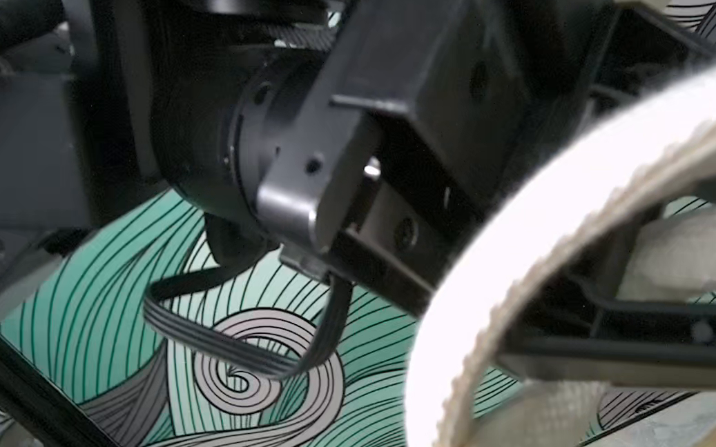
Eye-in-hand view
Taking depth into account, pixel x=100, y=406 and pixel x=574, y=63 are 26 inches apart.
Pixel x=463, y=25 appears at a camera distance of 3 inches.
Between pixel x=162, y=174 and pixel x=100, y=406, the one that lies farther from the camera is pixel x=100, y=406.
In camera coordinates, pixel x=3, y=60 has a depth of 6 inches.
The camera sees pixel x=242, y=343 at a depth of 6 inches.
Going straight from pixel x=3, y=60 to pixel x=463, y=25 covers 5 inches.
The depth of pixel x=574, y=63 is 3 inches.
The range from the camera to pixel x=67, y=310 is 22 inches.
